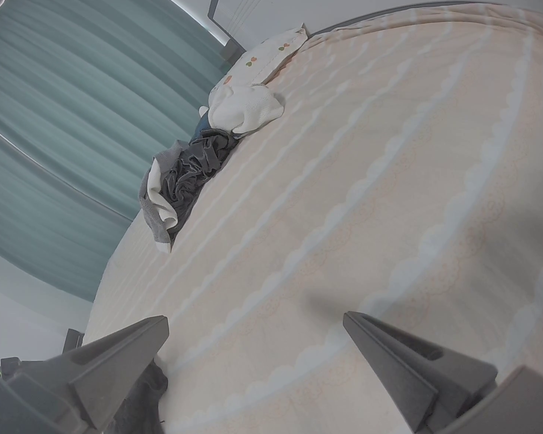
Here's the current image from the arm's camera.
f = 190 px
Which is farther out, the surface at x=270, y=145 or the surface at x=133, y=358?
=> surface at x=270, y=145
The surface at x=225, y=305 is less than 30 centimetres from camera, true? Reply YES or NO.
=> YES.
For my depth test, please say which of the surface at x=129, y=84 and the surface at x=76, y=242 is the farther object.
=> surface at x=76, y=242
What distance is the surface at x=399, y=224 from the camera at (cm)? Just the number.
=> 12.8
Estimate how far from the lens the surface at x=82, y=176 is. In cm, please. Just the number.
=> 117.8
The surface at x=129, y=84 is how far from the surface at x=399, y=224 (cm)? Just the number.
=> 174.7
